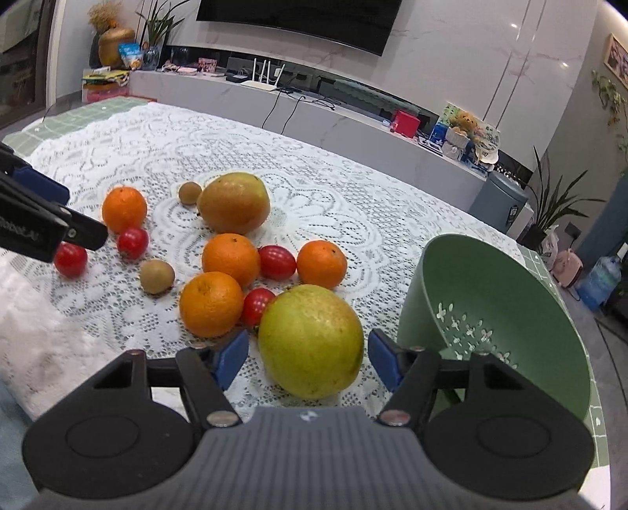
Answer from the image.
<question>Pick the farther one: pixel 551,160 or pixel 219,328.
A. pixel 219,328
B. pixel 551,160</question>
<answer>B. pixel 551,160</answer>
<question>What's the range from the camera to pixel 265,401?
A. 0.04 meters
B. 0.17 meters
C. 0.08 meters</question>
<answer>B. 0.17 meters</answer>
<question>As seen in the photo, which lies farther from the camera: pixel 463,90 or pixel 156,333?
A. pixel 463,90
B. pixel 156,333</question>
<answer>A. pixel 463,90</answer>
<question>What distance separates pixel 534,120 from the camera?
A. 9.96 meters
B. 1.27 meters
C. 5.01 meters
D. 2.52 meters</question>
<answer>B. 1.27 meters</answer>
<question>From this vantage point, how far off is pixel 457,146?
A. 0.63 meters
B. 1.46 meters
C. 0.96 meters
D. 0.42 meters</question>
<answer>B. 1.46 meters</answer>
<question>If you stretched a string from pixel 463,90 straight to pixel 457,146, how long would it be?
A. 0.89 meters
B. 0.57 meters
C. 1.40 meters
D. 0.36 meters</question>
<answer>D. 0.36 meters</answer>
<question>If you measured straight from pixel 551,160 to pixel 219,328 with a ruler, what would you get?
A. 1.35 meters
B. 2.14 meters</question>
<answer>B. 2.14 meters</answer>
